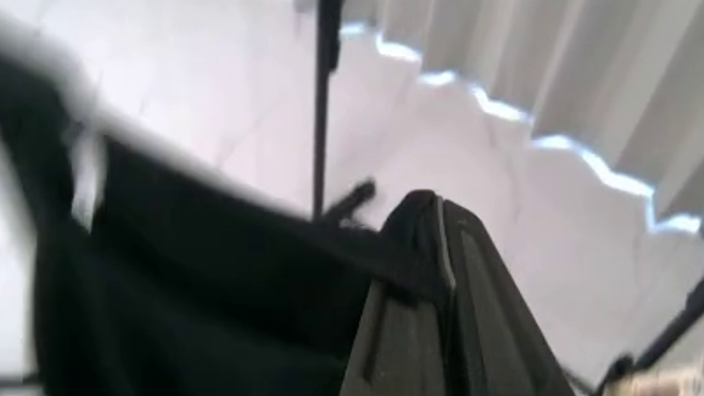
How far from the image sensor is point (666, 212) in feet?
4.567

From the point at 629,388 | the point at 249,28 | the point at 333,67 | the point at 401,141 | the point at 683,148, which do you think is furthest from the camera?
the point at 249,28

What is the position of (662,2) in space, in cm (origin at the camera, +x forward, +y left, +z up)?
(118.9, -66.0, 41.5)

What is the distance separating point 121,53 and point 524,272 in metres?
1.315

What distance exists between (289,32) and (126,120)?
1.976 feet

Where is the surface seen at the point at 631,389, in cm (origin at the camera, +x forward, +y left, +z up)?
(65.6, -33.9, -23.2)

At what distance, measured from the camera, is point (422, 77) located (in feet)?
5.765

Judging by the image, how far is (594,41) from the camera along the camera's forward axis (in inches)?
52.63

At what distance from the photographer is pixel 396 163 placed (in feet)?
4.981

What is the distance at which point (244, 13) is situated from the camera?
1.919 metres

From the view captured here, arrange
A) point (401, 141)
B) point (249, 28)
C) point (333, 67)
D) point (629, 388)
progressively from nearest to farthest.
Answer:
point (629, 388) < point (333, 67) < point (401, 141) < point (249, 28)

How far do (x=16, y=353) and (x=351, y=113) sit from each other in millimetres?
997

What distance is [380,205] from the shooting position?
55.60 inches

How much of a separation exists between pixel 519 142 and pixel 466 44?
1.067 ft

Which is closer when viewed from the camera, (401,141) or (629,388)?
(629,388)

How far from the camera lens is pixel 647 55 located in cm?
127.0

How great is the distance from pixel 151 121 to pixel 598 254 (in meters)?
1.205

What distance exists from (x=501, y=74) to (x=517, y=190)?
1.066ft

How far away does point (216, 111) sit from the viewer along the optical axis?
1.602 metres

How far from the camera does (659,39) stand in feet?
4.029

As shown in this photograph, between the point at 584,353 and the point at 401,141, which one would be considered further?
the point at 401,141

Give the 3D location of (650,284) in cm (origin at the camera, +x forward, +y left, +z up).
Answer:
(130.5, -71.3, -20.6)

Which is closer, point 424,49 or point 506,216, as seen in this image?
point 506,216
